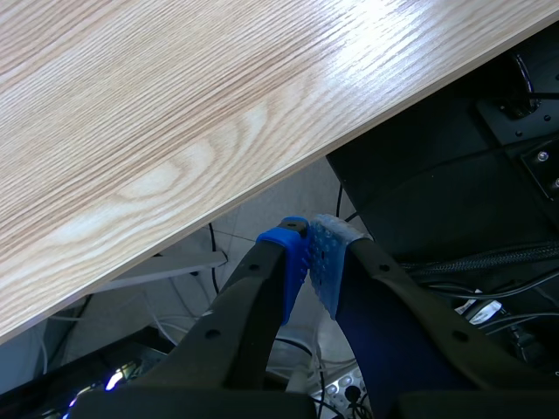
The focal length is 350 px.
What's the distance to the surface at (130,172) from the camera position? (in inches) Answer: ~7.2 in.
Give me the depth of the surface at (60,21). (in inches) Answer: ~7.6 in.
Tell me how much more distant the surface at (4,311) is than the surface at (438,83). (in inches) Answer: ~1.4 in.
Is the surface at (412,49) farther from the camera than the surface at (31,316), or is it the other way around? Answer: The surface at (31,316).
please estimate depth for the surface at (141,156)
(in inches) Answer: ~7.2 in.
